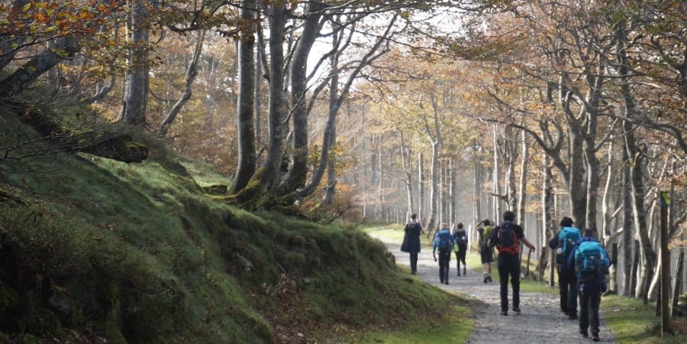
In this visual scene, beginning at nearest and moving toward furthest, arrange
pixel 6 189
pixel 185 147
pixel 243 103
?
pixel 6 189 → pixel 243 103 → pixel 185 147

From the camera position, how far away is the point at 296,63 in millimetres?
14570

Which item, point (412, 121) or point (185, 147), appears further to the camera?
point (412, 121)

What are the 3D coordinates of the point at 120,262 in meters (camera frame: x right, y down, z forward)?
(-2.23, 0.91, 5.89)

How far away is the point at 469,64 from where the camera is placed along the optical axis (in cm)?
2081

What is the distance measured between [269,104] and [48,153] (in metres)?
7.60

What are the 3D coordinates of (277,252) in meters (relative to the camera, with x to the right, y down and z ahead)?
(-1.21, 1.48, 10.79)

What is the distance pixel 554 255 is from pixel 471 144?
23966mm

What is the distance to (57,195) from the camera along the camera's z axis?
7.11 metres

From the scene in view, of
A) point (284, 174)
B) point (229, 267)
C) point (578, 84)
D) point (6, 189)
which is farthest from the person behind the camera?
point (578, 84)

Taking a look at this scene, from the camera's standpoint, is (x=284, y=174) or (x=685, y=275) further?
(x=685, y=275)

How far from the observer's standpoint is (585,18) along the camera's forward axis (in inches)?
531

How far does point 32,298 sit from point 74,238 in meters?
0.80

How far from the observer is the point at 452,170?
140ft

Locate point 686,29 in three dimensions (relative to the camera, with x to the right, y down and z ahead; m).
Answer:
(6.58, -2.73, 11.29)

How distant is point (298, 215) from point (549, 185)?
12.8 metres

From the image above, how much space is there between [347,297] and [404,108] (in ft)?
88.5

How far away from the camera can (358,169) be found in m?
58.5

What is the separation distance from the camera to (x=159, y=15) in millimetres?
7773

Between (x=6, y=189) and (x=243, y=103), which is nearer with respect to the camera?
(x=6, y=189)

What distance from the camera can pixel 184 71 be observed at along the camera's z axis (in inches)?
1211

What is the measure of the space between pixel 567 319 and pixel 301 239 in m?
5.95

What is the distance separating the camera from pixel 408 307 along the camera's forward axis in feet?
41.3
